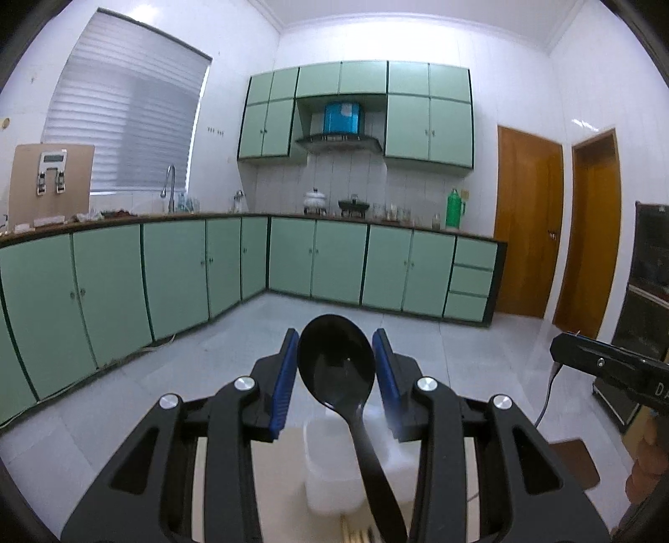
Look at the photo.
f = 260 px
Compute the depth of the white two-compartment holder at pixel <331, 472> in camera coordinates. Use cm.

About 16 cm

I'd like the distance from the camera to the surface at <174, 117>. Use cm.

About 149 cm

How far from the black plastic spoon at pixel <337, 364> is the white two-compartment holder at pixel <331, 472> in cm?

About 12 cm

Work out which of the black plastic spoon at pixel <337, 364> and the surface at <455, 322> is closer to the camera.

The black plastic spoon at pixel <337, 364>

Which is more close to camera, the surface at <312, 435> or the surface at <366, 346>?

The surface at <366, 346>

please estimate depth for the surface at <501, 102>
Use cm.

About 189 cm

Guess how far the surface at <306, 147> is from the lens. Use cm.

About 233 cm

